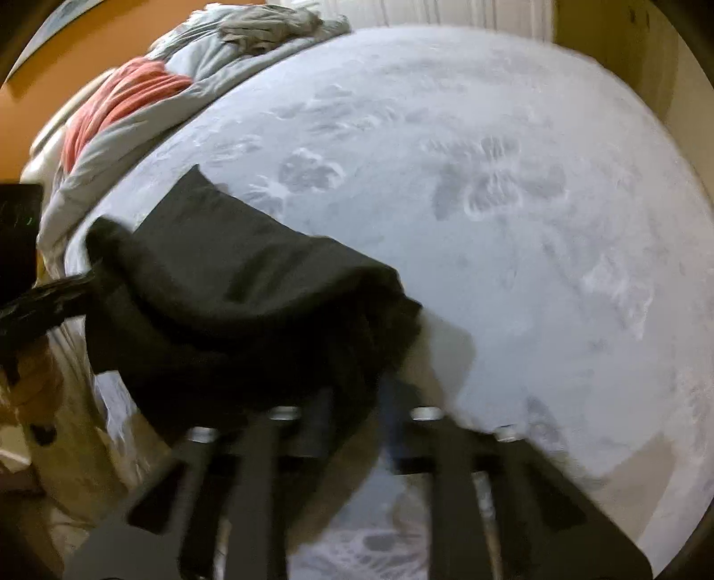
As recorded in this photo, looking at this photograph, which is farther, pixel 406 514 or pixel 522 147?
pixel 522 147

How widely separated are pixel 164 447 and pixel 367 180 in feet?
0.897

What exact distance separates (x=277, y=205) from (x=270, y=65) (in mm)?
949

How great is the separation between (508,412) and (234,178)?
0.341 m

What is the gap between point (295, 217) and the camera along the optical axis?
22.0 cm

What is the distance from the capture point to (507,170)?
0.671 ft

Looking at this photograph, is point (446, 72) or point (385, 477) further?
point (446, 72)

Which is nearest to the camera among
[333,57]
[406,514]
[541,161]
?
[406,514]

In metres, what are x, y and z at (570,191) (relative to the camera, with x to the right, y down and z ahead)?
(0.191, -0.087, 0.179)

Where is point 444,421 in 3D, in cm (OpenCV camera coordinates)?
(2.7, 4.1, 7.6)

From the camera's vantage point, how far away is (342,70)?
1.528ft

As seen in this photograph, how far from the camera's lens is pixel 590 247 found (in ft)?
0.491

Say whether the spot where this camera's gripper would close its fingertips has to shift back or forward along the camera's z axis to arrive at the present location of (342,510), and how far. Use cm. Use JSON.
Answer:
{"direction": "back", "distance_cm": 2.1}

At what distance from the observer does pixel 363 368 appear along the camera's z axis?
13.4cm

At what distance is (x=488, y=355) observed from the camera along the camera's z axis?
5.30 inches

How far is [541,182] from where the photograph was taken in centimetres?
19.0

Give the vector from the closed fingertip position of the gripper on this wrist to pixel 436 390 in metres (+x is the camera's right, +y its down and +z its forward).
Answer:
(0.040, 0.016, 0.003)

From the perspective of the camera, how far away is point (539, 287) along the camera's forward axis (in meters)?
0.146

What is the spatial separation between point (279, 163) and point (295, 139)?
54 millimetres

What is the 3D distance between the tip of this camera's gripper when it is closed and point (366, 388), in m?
0.014

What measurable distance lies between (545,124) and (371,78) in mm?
310

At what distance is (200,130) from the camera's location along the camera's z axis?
0.462 metres

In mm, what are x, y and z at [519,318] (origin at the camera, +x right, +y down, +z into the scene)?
(95, 17, 140)

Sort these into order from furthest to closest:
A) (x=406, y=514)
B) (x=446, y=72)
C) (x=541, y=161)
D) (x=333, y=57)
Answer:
1. (x=333, y=57)
2. (x=446, y=72)
3. (x=541, y=161)
4. (x=406, y=514)

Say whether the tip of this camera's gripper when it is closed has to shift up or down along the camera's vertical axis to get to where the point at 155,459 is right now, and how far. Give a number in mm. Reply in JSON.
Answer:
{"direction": "down", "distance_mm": 92}

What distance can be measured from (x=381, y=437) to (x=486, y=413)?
0.056m

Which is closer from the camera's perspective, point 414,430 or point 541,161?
point 414,430
